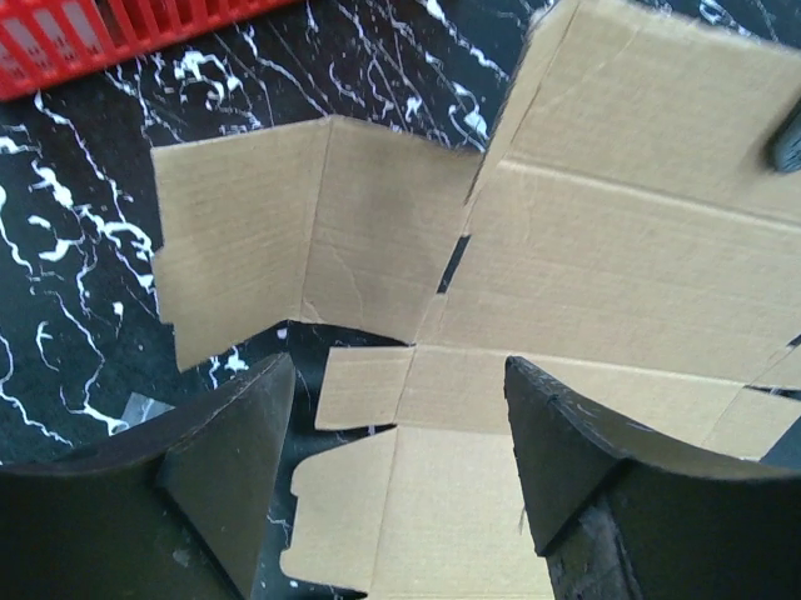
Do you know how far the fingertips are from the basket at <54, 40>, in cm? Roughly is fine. about 27 cm
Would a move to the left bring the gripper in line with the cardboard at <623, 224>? no
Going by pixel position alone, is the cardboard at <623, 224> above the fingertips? yes
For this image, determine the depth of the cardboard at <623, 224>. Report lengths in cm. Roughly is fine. about 17 cm
